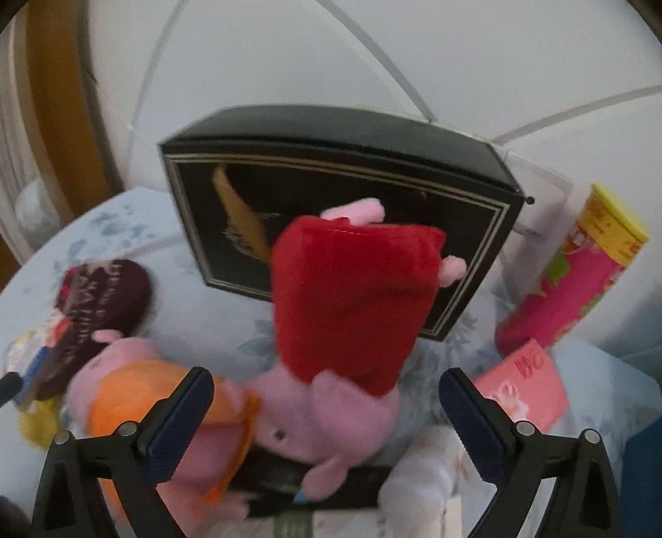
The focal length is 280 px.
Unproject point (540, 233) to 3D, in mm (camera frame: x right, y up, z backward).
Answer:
(238, 45, -247)

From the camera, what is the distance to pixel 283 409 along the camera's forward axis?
0.154m

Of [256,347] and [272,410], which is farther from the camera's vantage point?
[256,347]

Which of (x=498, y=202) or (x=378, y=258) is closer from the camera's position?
(x=378, y=258)

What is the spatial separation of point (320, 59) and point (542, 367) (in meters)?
0.376

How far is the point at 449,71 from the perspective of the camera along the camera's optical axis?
0.196 meters

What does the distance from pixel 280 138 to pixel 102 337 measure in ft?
0.753

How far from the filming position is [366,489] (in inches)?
5.68

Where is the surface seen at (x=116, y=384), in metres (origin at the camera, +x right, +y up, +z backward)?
(-0.131, -0.068, -0.118)

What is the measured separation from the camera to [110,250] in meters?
0.348

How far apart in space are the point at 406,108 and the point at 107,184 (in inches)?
27.00

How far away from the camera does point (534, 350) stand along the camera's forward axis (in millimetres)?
195

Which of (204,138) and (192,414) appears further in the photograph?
(204,138)

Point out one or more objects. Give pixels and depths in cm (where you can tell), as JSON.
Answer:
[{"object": "pink-yellow tube", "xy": [578, 274]}, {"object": "red dress", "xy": [354, 305], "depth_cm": 12.8}, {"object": "black gift box", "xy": [332, 172], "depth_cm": 16.7}, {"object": "pink packet", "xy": [525, 390], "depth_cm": 16.7}, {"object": "dark red pouch", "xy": [100, 292], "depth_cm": 26.6}]

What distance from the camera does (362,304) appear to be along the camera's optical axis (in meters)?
0.128

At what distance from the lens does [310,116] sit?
20.4 cm

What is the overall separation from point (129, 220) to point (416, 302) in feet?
1.672

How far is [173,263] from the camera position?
12.96 inches
